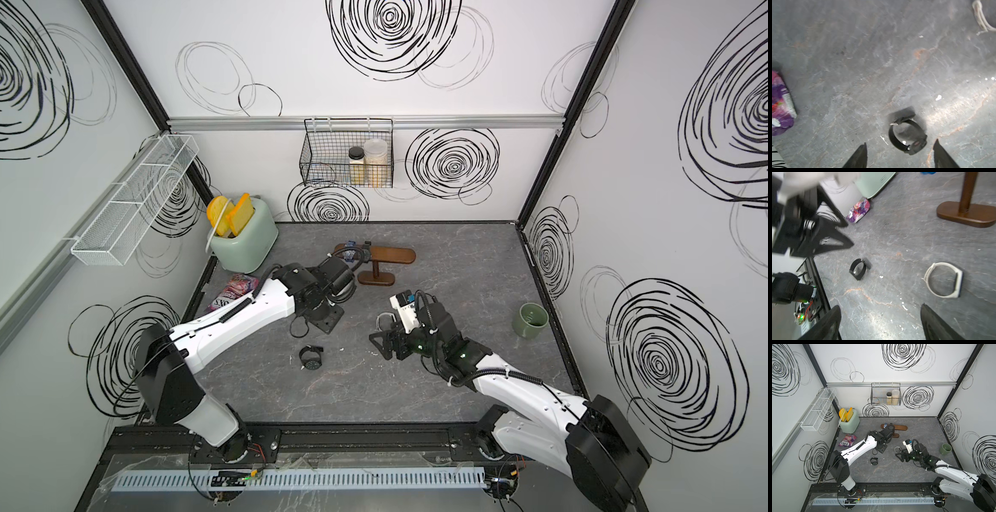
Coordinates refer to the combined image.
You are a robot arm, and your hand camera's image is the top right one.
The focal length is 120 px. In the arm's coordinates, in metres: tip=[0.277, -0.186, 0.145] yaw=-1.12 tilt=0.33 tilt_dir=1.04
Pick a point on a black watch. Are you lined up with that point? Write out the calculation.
Black watch: pixel (907, 137)
Where the gripper would land: (913, 94)
Gap right in the picture ≈ -0.011 m
Gap up in the picture ≈ -0.086 m
Picture right, in the arm's axes = (cos(yaw), sin(yaw)) = (cos(-1.12), sin(-1.12)) = (0.436, -0.900)
Picture up, in the arm's axes = (-sin(yaw), cos(yaw)) = (0.900, 0.436)
Move = gap right × picture right + gap up × picture up = -0.011 × (0.436, -0.900) + (-0.086) × (0.900, 0.436) = (-0.082, -0.028) m
Target = tip + move = (0.277, -0.186) + (-0.082, -0.028) = (0.195, -0.214) m
Distance to move = √((-0.082)² + (-0.028)²) = 0.087 m
Lined up (within 0.02 m)? 0.087 ≥ 0.02, so no
